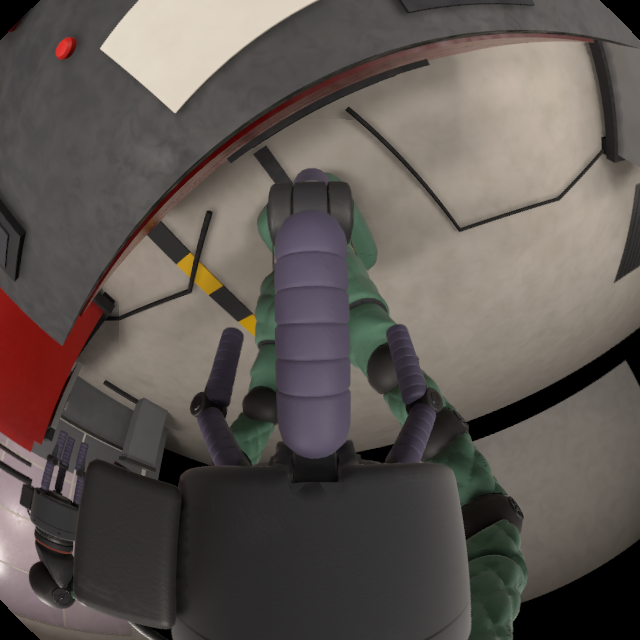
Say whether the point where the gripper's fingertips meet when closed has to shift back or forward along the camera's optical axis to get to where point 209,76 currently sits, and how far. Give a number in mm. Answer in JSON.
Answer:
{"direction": "forward", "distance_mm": 40}

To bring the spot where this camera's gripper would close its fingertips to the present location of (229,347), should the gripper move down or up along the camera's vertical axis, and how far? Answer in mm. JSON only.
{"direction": "down", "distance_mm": 29}

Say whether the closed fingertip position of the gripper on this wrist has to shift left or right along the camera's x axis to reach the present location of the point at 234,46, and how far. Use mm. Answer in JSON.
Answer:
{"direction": "left", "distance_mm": 88}

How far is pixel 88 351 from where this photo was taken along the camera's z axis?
2012 mm

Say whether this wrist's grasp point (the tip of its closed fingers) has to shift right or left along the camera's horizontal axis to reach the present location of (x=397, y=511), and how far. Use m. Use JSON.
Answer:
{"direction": "right", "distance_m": 0.016}

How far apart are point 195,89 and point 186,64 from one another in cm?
3.8

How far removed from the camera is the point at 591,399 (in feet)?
11.404

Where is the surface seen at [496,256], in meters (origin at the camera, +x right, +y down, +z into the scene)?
(1.144, -0.411, 1.351)

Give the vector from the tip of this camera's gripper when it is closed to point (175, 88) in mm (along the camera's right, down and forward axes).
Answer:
(-163, -253, 42)

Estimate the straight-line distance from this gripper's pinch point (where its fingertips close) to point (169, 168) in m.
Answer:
0.295

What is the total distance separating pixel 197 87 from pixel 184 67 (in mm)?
35

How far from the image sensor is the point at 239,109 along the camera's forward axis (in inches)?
8.41

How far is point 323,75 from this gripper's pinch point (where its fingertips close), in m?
0.261

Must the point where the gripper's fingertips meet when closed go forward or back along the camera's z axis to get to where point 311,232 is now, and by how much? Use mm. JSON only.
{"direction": "back", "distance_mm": 91}

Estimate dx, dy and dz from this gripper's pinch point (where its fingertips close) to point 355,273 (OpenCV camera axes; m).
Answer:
(0.096, -0.108, 0.527)

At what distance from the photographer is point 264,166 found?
991 millimetres

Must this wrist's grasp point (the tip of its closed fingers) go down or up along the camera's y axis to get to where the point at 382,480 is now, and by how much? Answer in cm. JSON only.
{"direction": "down", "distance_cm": 4.1}

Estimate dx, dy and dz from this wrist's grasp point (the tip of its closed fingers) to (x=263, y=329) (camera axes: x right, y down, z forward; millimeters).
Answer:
(-153, 40, 562)

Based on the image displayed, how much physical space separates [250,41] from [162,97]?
121 mm

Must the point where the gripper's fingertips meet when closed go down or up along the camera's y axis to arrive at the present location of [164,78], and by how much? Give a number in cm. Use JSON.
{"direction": "up", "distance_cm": 26.6}
